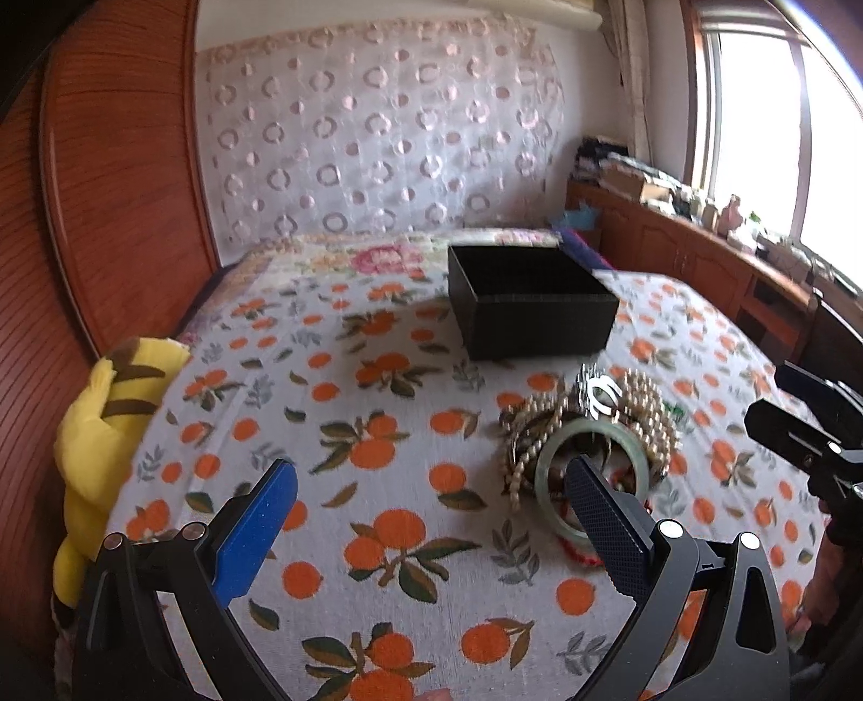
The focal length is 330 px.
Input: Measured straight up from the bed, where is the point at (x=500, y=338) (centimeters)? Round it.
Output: 2 centimetres.
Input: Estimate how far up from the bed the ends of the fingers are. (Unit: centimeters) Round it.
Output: 6 centimetres.
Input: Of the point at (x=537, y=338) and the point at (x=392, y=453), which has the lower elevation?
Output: The point at (x=392, y=453).
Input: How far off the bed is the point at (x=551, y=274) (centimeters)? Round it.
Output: 3 centimetres.
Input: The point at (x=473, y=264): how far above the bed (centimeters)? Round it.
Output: 4 centimetres.
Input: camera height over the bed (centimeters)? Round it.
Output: 17 centimetres.
